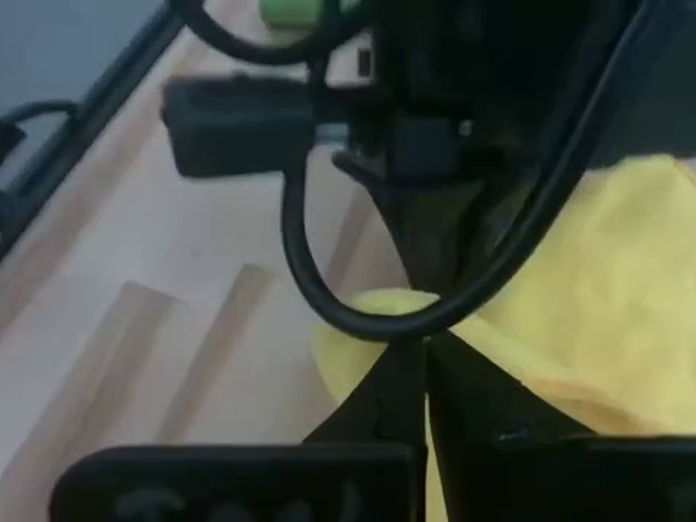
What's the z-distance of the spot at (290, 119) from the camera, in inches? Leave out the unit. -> 4.1
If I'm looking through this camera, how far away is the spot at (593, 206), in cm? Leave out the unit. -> 21.9
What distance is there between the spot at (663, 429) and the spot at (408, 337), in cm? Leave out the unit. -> 14.4
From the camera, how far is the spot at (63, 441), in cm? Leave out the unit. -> 17.7
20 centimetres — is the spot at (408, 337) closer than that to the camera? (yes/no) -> yes
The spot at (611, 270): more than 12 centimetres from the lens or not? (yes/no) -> yes
